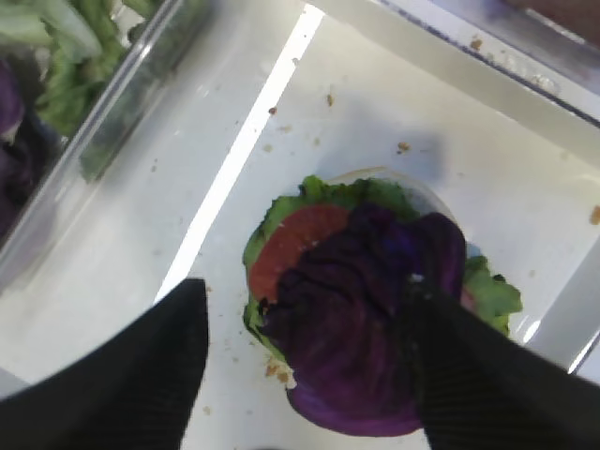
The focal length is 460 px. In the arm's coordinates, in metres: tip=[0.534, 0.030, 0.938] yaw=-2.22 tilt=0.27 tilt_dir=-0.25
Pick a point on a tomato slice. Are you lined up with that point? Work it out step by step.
Tomato slice: pixel (295, 244)
Spot straight below the gripper: (317, 260)
Gap right in the image ≈ -0.010 m
Gap up in the image ≈ 0.003 m
Image right, in the arm's axes = (cos(yaw), sin(yaw)) = (cos(-2.22), sin(-2.22)) = (-0.605, -0.797)
Image up, in the arm's axes = (-sin(yaw), cos(yaw)) = (0.797, -0.605)
Move = gap right × image right + gap up × image up = -0.010 × (-0.605, -0.797) + 0.003 × (0.797, -0.605) = (0.008, 0.006) m
New position = tip + move = (0.534, 0.030) + (0.008, 0.006) = (0.542, 0.036) m
Length of the move = √(0.008² + 0.006²) = 0.010 m
Lined up (within 0.02 m)? 0.010 < 0.02, so yes
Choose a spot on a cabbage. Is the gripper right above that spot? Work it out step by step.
Cabbage: pixel (367, 319)
Spot straight below the gripper: (317, 260)
Gap right in the image ≈ 0.018 m
Gap up in the image ≈ -0.016 m
Image right, in the arm's axes = (cos(yaw), sin(yaw)) = (cos(-2.22), sin(-2.22)) = (-0.605, -0.797)
Image up, in the arm's axes = (-sin(yaw), cos(yaw)) = (0.797, -0.605)
Move = gap right × image right + gap up × image up = 0.018 × (-0.605, -0.797) + (-0.016) × (0.797, -0.605) = (-0.024, -0.005) m
New position = tip + move = (0.534, 0.030) + (-0.024, -0.005) = (0.510, 0.025) m
Length of the move = √((-0.024)² + (-0.005)²) = 0.025 m
Lined up (within 0.02 m)? 0.025 ≥ 0.02, so no
